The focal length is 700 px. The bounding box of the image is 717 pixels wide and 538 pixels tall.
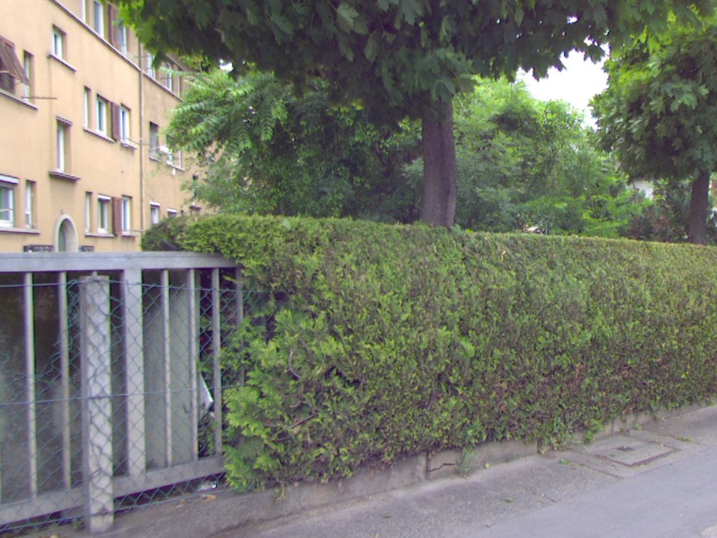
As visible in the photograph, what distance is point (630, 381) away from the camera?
5930 millimetres

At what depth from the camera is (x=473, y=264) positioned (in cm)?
465

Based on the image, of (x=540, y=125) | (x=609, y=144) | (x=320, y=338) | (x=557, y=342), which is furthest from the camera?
(x=540, y=125)

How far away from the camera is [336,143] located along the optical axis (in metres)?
13.0

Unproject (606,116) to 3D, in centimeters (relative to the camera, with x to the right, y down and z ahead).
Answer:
(276, -162, 769)

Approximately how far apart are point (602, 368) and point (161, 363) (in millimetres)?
3549

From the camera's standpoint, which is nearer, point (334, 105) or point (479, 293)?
point (479, 293)

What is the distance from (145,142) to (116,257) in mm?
24712

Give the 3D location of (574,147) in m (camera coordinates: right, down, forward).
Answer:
(3.96, -2.13, 12.69)

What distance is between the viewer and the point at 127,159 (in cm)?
2454

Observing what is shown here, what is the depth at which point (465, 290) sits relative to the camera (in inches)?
177

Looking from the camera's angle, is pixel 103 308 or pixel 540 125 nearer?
pixel 103 308

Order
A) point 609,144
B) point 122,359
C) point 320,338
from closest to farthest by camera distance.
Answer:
point 122,359 → point 320,338 → point 609,144

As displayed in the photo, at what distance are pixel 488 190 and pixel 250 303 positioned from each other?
8296 mm

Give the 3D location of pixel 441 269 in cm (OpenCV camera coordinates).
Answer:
(53, 0, 438)

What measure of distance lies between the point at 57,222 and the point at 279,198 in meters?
8.40

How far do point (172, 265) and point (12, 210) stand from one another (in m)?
15.1

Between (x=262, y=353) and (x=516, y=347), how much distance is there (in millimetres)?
1977

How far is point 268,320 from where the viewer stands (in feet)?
12.7

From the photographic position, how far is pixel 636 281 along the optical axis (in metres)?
5.80

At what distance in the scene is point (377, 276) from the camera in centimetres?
403

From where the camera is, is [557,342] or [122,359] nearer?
[122,359]

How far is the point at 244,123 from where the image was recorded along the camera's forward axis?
12.0 metres
